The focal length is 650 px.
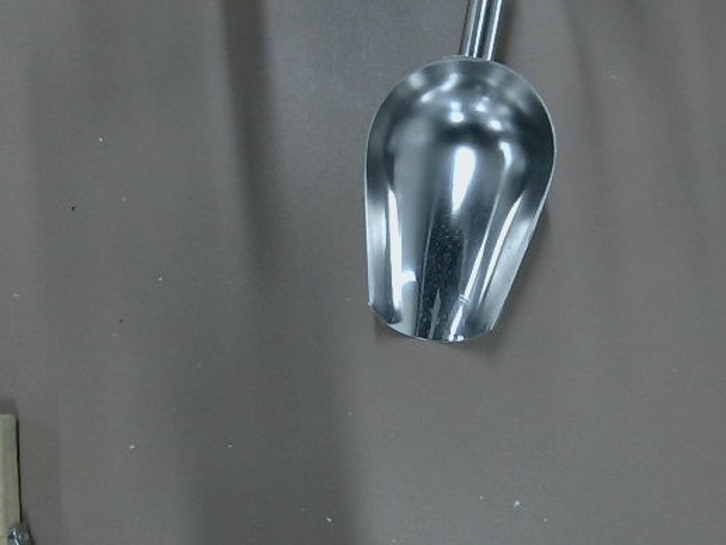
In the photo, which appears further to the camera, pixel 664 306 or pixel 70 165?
pixel 70 165

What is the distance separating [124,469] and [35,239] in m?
0.144

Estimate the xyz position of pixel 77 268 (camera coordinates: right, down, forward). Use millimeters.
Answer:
(-166, -2, 383)

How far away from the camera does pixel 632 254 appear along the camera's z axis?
1.178 feet

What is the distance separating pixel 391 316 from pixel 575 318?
0.338 feet

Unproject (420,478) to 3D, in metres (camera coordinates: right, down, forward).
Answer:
(0.032, 0.113, 0.354)

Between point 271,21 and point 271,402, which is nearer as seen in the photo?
point 271,402

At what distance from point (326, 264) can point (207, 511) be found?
0.502 ft

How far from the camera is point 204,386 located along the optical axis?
36.9 cm

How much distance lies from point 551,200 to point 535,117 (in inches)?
2.40

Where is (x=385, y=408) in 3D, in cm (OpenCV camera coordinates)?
(1.3, 7.6, 36.0)

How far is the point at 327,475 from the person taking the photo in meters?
0.358

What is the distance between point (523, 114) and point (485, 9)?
5.7 centimetres

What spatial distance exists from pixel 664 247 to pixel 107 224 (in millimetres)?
319

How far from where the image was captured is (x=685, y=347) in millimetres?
351

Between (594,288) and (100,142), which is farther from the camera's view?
(100,142)

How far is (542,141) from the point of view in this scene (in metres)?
0.330

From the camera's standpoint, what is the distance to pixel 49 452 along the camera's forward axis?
371 millimetres

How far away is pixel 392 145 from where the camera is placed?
0.344 m

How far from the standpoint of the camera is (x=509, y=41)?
1.246ft

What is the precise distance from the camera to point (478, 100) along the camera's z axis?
1.094 feet
